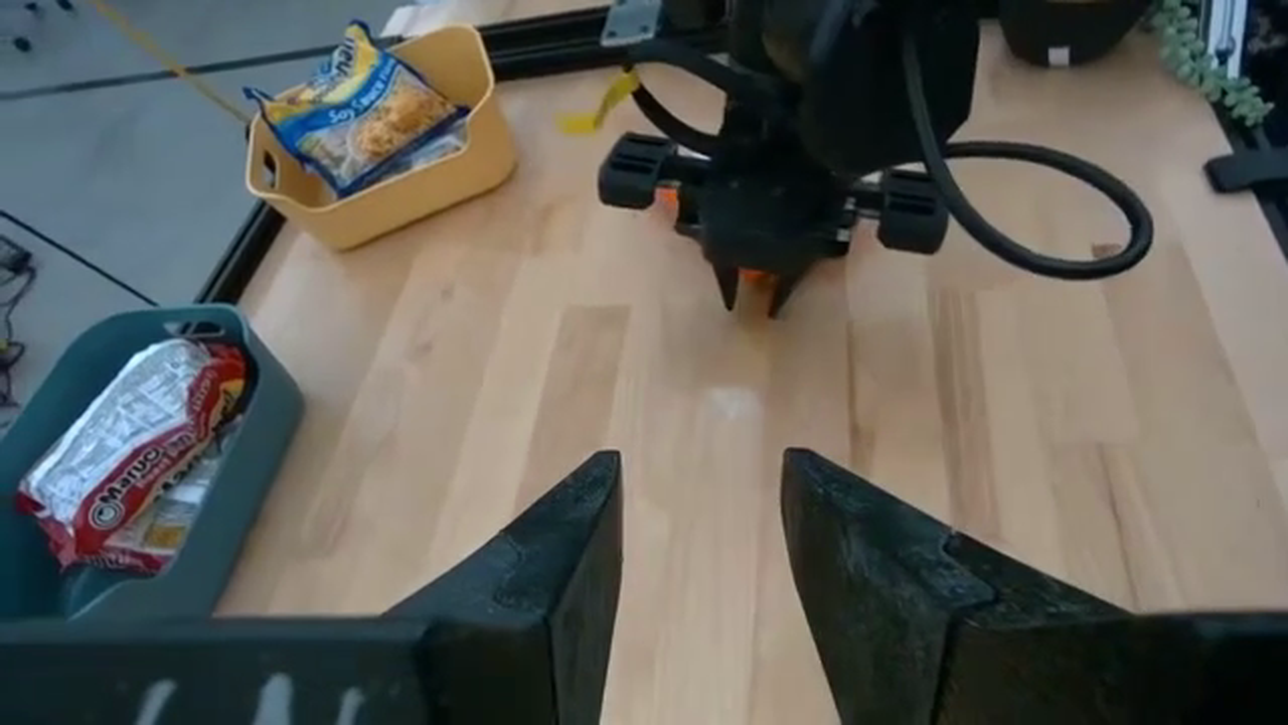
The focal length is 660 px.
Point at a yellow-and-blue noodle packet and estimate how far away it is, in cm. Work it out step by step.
Location: (351, 121)
Edges: (293, 154), (404, 64)
Size in the image = √((404 - 293)² + (154 - 64)²) = 143 px
Physical size ≈ 11.3 cm
Depth = focal length · physical size / size in the image = 660 · 11.3 / 143 = 52.2 cm
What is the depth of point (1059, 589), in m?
0.062
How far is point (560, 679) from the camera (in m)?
0.061
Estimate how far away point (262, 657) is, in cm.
3.6
